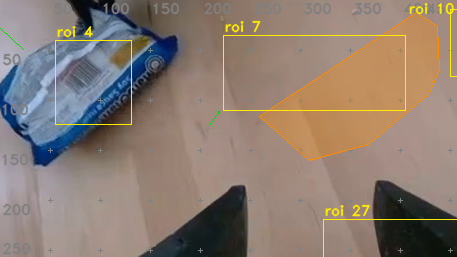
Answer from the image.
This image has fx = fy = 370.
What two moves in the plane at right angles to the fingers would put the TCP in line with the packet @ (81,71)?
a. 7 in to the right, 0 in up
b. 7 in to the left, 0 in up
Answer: b.
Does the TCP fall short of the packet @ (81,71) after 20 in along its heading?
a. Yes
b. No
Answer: b.
